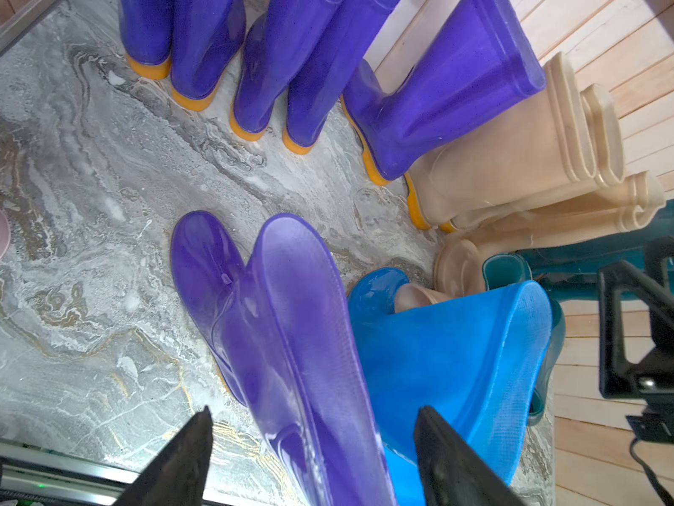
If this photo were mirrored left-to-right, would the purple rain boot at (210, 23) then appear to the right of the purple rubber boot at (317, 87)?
Yes
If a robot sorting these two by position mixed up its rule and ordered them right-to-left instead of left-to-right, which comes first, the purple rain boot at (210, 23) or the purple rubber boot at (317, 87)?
The purple rubber boot
